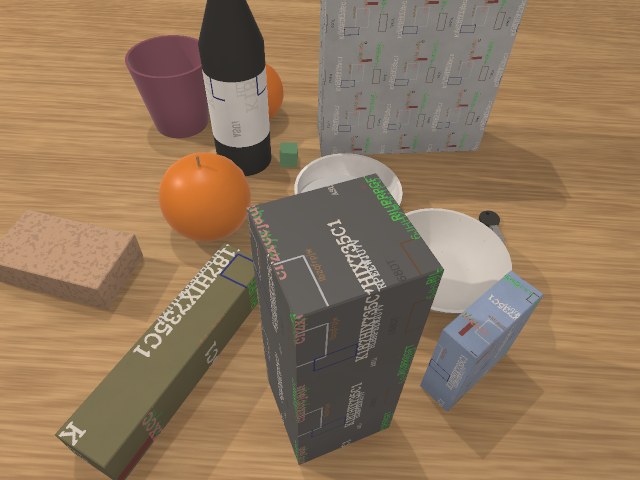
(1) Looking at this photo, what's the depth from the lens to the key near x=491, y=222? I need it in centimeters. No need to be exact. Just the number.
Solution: 51
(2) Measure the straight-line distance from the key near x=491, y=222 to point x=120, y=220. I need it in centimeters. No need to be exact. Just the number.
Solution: 37
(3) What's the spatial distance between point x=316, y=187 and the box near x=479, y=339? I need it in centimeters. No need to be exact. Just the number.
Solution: 16
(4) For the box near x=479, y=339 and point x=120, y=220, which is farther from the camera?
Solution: point x=120, y=220
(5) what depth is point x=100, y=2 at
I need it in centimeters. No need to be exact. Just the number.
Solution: 80
